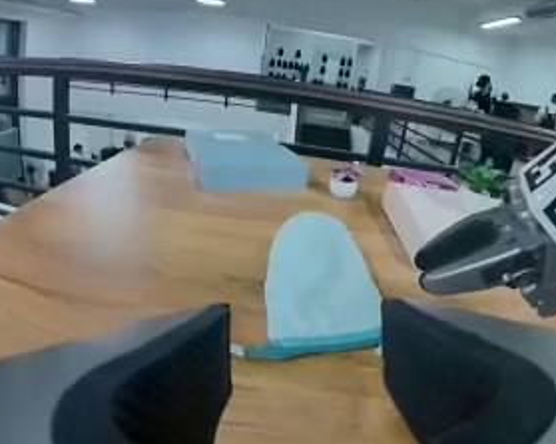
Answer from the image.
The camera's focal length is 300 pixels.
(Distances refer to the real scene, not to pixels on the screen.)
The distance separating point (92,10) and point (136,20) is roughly 120.5cm.
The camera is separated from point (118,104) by 652.1cm.
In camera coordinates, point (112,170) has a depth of 63.3cm.
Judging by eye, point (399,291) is 40.3cm from the camera.
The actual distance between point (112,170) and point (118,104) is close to 735.1cm.
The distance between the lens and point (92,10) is 541.0cm.
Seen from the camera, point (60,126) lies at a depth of 106.9cm.
